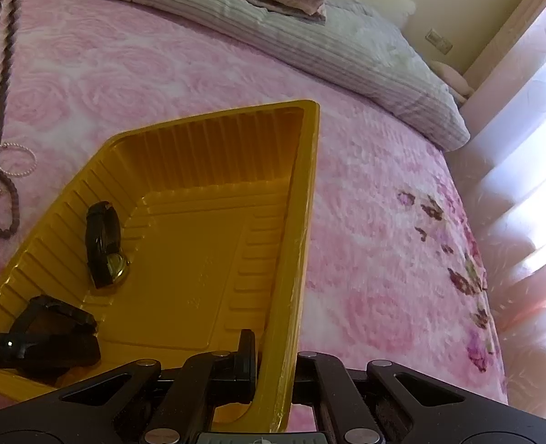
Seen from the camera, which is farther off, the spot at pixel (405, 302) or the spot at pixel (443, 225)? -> The spot at pixel (443, 225)
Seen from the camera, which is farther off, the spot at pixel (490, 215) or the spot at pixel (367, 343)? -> The spot at pixel (490, 215)
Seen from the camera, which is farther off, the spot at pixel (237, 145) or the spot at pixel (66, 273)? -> The spot at pixel (237, 145)
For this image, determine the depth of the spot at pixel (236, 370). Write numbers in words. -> Eighty-eight millimetres
